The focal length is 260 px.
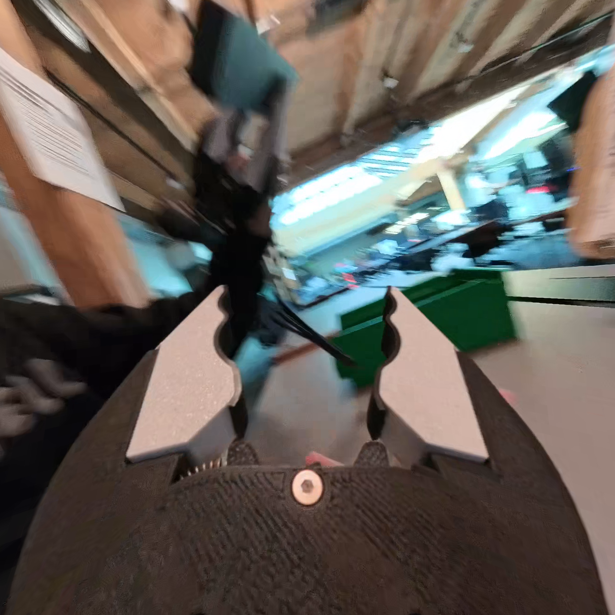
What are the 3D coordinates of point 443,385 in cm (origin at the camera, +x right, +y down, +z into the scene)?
(3.9, 2.3, 7.5)

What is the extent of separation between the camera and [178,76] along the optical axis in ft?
8.840

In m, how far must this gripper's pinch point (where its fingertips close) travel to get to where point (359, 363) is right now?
0.305

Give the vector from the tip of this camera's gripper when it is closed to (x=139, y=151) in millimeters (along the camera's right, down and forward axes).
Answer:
(-2215, -2044, 3242)

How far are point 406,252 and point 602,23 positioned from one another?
210.17 inches

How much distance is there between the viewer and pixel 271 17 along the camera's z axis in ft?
7.421

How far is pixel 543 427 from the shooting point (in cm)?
22.5

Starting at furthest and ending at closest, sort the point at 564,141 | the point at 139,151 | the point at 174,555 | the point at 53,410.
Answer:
the point at 139,151 > the point at 564,141 > the point at 53,410 > the point at 174,555

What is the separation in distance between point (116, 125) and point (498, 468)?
4209mm

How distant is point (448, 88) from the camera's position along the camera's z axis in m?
4.907

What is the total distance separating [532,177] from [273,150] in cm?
314.2

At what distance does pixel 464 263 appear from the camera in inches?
165.26

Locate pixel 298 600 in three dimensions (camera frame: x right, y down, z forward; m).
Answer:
(-0.001, 0.043, 0.038)

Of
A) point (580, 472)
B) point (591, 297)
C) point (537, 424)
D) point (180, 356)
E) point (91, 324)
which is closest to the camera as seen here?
point (180, 356)

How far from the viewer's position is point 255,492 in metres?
0.049

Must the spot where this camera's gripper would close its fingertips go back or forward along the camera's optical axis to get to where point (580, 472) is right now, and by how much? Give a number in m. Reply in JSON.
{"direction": "forward", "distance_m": 0.027}

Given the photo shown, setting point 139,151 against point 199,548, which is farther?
point 139,151

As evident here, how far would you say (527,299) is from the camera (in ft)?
1.693

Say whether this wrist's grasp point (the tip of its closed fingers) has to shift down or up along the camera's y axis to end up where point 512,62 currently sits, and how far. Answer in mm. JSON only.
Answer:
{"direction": "up", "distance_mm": 4692}

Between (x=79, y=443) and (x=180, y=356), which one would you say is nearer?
(x=79, y=443)

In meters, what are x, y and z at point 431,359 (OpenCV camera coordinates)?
(0.040, 0.017, 0.084)

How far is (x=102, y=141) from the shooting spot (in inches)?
120.88

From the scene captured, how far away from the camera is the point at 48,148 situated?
767mm

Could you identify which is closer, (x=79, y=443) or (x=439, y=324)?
(x=79, y=443)

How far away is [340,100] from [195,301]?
5.094 metres

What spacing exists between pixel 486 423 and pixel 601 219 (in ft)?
1.308

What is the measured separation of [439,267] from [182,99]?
4.319 meters
